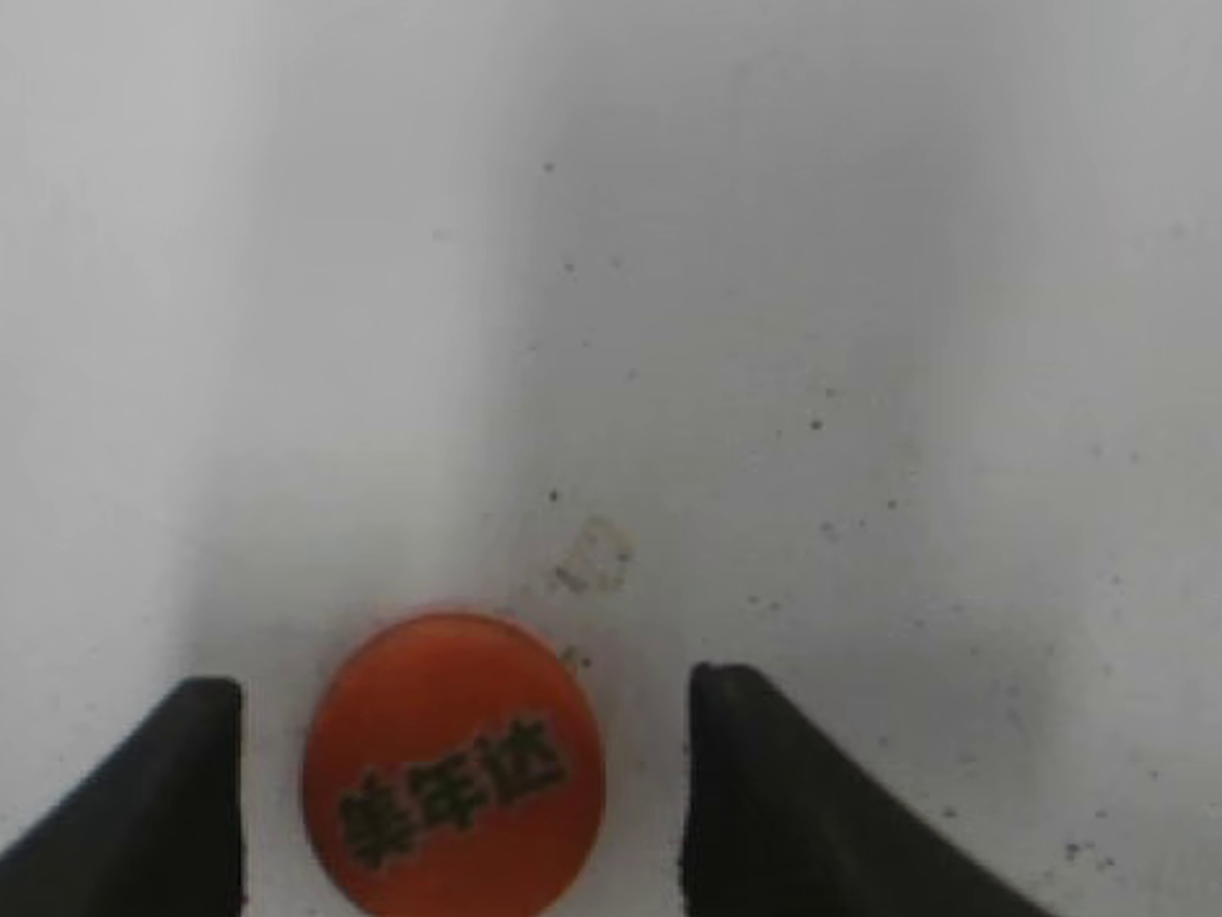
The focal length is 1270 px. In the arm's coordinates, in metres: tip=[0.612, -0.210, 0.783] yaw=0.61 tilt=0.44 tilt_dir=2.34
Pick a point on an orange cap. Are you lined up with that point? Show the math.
Orange cap: at (454, 781)
Spot straight below the gripper: (467, 773)
Gap right in the image ≈ -0.001 m
Gap up in the image ≈ 0.001 m
Image right, in the arm's axes = (cos(yaw), sin(yaw)) = (cos(0.61), sin(0.61)) = (0.820, 0.573)
Image up, in the arm's axes = (-sin(yaw), cos(yaw)) = (-0.573, 0.820)
Move = gap right * image right + gap up * image up = -0.001 * (0.820, 0.573) + 0.001 * (-0.573, 0.820) = (-0.001, 0.000) m
Target = tip + move = (0.612, -0.210) + (-0.001, 0.000) = (0.611, -0.210) m
Length of the move = sqrt((-0.001)^2 + 0.000^2) = 0.001 m
Lined up (within 0.02 m)? 0.001 < 0.02, so yes
